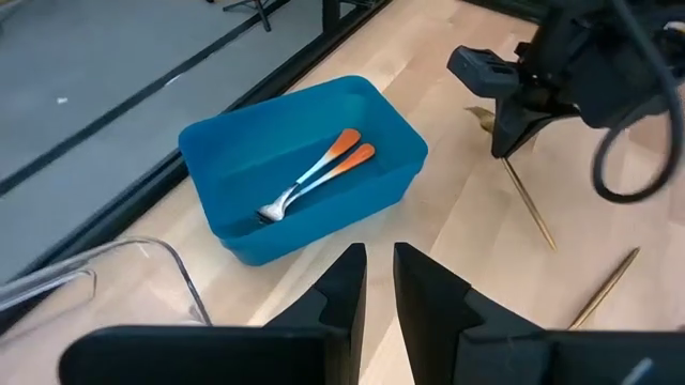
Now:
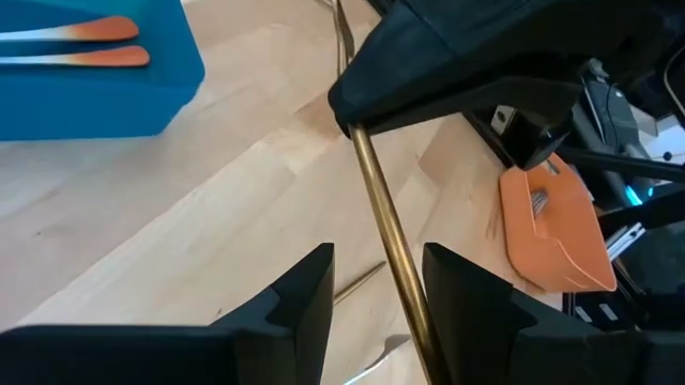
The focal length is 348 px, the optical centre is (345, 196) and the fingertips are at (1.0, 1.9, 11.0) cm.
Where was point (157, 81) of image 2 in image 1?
[387, 165]
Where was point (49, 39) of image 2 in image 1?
[323, 165]
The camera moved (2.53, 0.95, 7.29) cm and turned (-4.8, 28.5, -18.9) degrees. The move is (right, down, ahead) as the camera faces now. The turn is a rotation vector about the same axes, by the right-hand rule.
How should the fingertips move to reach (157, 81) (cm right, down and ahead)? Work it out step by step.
Same point in image 1: (387, 165)
Lens distortion: small
Corrected for the turn = (387, 165) rotated by (4.8, -28.5, 18.9) degrees = (224, 119)
Disparity in x = 224 - 157 = 67 px
Pixels from centre = 224 - 345 = -121 px
Depth = (focal length * move right - pixels from centre * move ahead) / disparity = (348 * 2.53 - (-121) * 7.29) / 67 = (880.44 - (-882.09)) / 67 = 1762.53 / 67 = 26.3 cm
Right of the camera: about -14.4 cm
Down from the camera: about -8.7 cm
Offset = (right, down, depth) - fingertips = (-14.4, -8.7, 26.3) - (1.0, 1.9, 11.0) = (-15.4, -10.6, 15.3) cm
Is that point where the fingertips would close? no
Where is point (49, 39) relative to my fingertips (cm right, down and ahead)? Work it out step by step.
Same point in image 1: (323, 165)
Lens distortion: small
Corrected for the turn = (323, 165) rotated by (4.8, -28.5, 18.9) degrees = (149, 89)
Disparity in x = 149 - 49 = 100 px
Pixels from centre = 149 - 345 = -196 px
Depth = (focal length * move right - pixels from centre * move ahead) / disparity = (348 * 2.53 - (-196) * 7.29) / 100 = (880.44 - (-1428.84)) / 100 = 2309.28 / 100 = 23.1 cm
Right of the camera: about -19.9 cm
Down from the camera: about -10.6 cm
Offset = (right, down, depth) - fingertips = (-19.9, -10.6, 23.1) - (1.0, 1.9, 11.0) = (-20.9, -12.5, 12.1) cm
Is that point where the fingertips would close? no
